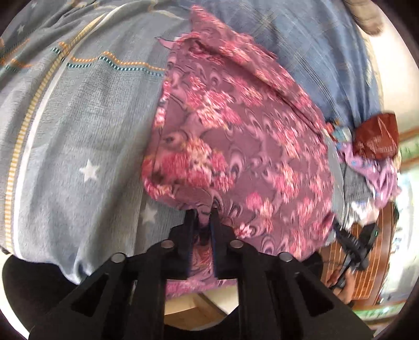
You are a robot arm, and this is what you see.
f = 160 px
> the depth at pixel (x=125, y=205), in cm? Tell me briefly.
The scene depth at pixel (x=125, y=205) is 11.6cm.
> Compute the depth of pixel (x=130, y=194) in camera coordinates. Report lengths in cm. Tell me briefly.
Pixel (x=130, y=194) appears at a camera distance of 12.0cm.
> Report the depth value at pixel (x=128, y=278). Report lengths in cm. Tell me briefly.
The z-distance from the camera to pixel (x=128, y=278) is 6.2cm.
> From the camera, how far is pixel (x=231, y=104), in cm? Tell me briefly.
The distance between the lens and pixel (x=231, y=104) is 18.4cm.
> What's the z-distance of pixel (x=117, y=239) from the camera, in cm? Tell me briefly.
The z-distance from the camera to pixel (x=117, y=239) is 10.8cm.
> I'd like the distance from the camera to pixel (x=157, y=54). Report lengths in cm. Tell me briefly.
The depth of pixel (x=157, y=54) is 14.7cm.
